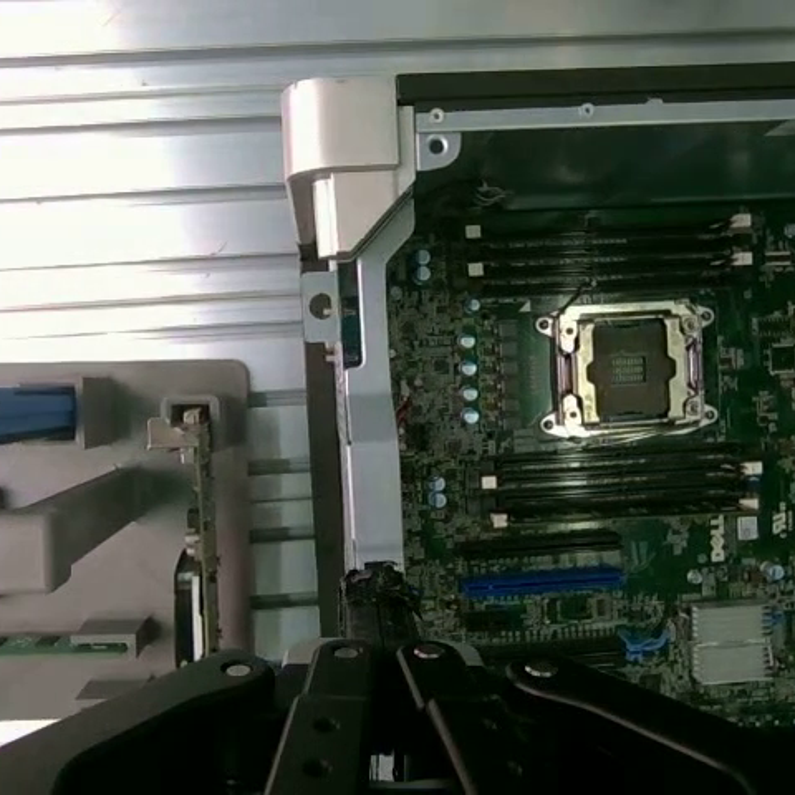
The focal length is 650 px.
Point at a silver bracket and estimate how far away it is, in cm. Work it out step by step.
Position in the image: (322, 327)
Edge pixels: (321, 272), (321, 342)
Size in the image = 342 − 272 = 70 px
Real size ≈ 2.4 cm
Distance = focal length × real size / size in the image = 650 × 2.4 / 70 = 22.3 cm
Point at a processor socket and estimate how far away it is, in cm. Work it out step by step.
Position in the image: (628, 360)
Edge pixels: (553, 372), (702, 365)
Size in the image = √((702 − 553)² + (372 − 365)²) = 149 px
Real size ≈ 8.5 cm
Distance = focal length × real size / size in the image = 650 × 8.5 / 149 = 37.1 cm
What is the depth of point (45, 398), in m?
0.307
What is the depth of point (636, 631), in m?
0.373
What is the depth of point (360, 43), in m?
0.371
